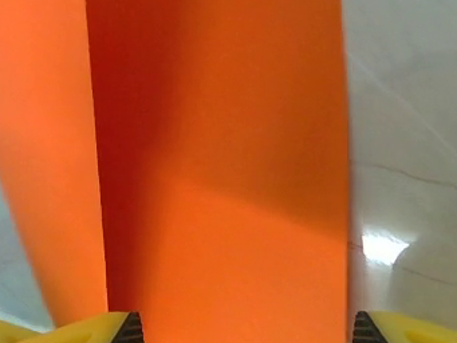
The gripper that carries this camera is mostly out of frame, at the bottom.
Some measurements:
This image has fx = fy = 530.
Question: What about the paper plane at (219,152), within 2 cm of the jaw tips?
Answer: No

